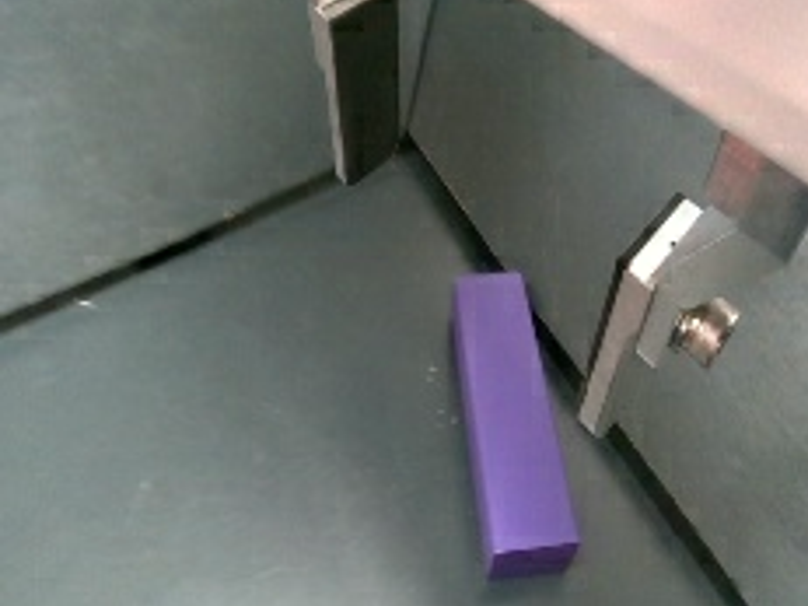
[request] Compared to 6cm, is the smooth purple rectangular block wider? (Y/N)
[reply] N
